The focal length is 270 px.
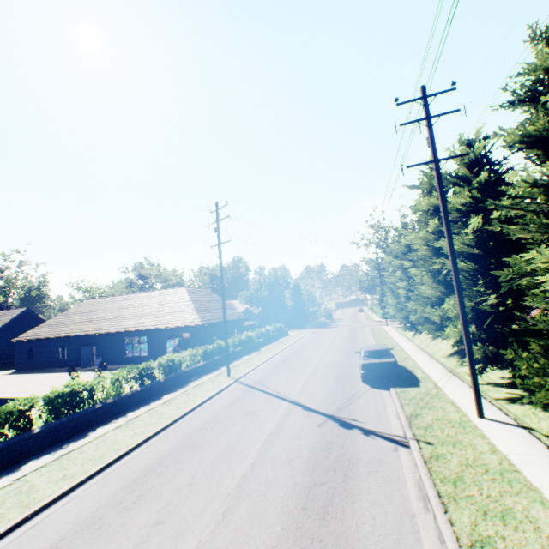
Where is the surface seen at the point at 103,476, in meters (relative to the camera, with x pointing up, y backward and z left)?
(-5.76, -7.83, 4.88)

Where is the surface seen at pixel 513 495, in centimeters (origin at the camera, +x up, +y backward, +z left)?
(-443, -551, -479)

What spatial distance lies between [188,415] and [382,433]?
26.2 ft

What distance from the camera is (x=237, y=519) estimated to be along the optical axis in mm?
5703

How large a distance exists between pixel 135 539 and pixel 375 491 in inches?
200

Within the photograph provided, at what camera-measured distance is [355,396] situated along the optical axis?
12.4 metres

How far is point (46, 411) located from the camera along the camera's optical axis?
10688mm

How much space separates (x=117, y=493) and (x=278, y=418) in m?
5.61

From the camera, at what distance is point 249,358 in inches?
965

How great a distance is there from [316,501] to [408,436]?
3.80 m

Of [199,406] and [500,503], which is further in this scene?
[199,406]

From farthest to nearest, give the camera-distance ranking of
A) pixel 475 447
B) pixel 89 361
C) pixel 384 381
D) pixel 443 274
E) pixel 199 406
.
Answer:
pixel 89 361, pixel 443 274, pixel 384 381, pixel 199 406, pixel 475 447

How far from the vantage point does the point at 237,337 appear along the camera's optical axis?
2750 centimetres

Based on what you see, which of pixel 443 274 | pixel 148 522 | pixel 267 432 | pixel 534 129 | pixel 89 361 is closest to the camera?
pixel 148 522

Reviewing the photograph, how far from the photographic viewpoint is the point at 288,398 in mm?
12953

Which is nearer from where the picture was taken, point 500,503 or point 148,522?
point 500,503

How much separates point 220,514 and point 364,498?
3.15m

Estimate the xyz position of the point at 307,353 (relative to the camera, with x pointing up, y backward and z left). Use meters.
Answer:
(-7.06, -24.42, -2.94)

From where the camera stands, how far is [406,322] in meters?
28.0

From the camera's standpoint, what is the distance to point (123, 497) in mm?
6801

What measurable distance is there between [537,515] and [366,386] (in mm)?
8808

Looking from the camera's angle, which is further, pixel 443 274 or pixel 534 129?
pixel 443 274

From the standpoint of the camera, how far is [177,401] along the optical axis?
1374 centimetres
